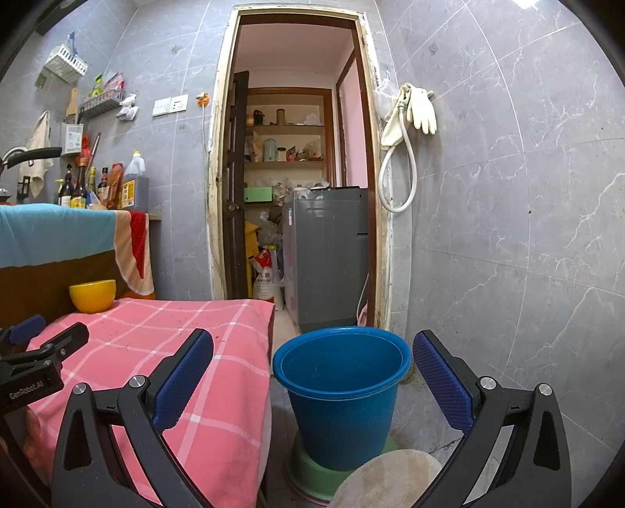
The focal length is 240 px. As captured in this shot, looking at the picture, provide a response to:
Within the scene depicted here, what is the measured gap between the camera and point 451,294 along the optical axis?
27.09 inches

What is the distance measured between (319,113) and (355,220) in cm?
137.6

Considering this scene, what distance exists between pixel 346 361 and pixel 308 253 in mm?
780

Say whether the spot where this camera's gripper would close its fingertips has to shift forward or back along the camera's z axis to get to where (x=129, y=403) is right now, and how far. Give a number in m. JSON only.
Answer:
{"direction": "back", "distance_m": 0.080}

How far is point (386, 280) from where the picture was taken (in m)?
0.971

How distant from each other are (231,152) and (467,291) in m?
1.620

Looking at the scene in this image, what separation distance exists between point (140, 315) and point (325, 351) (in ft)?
1.383

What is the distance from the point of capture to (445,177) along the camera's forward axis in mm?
675

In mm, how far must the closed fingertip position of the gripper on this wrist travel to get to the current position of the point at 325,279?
1166

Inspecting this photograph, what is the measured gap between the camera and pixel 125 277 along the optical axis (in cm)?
56.0

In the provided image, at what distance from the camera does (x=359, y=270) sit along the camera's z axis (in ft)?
4.340

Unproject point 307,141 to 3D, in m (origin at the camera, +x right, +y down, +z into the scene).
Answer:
(-0.024, -1.111, 2.057)

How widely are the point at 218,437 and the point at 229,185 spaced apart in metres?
1.621

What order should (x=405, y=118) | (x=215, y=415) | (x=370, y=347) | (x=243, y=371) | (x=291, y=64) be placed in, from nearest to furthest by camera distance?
(x=215, y=415)
(x=243, y=371)
(x=370, y=347)
(x=405, y=118)
(x=291, y=64)

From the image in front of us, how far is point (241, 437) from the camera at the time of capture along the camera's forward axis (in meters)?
0.175

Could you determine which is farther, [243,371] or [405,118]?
[405,118]

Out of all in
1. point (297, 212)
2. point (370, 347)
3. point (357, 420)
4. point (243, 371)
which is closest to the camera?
point (243, 371)

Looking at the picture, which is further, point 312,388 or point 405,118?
point 405,118

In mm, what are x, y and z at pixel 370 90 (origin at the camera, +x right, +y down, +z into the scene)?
(276, -772, 867)

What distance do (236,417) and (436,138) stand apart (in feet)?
3.033

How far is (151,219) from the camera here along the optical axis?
73.7cm

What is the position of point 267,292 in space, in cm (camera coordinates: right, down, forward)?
(-31.1, 23.1, 173.2)

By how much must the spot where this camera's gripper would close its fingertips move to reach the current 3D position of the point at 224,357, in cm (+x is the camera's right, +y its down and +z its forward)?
(-10.8, 8.3, 13.7)

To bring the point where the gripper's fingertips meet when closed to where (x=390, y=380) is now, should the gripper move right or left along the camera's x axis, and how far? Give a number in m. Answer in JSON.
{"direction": "right", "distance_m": 0.118}

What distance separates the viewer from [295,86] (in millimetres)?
1835

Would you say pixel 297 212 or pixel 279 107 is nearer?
pixel 297 212

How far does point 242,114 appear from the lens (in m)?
1.496
